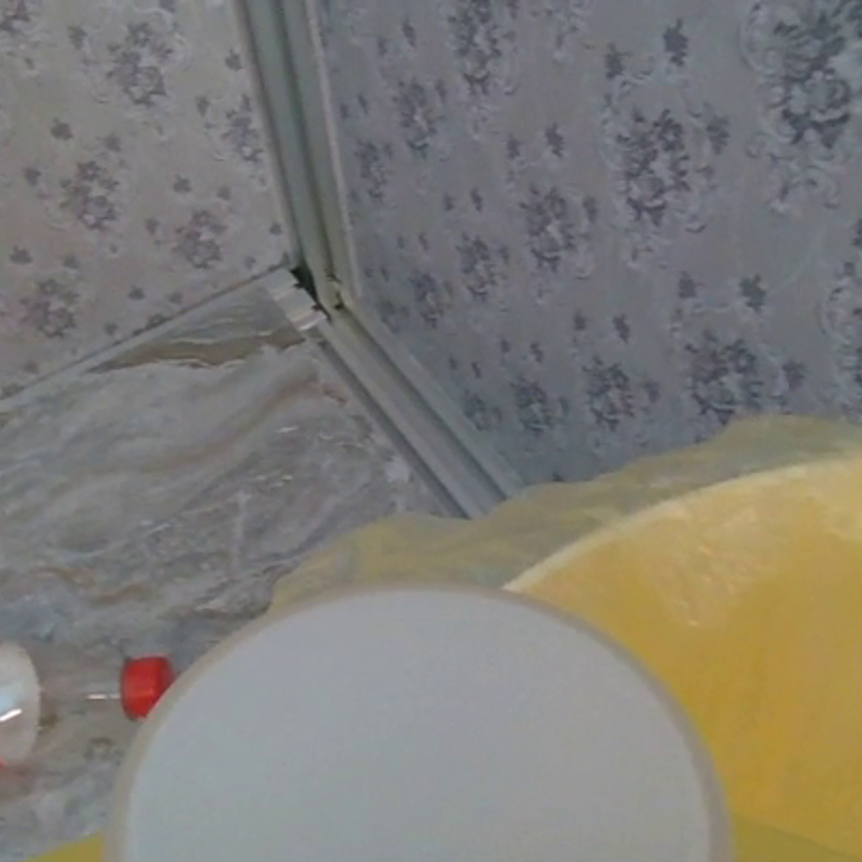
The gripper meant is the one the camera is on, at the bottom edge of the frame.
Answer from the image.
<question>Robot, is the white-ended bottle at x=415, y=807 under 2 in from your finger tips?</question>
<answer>Yes.</answer>
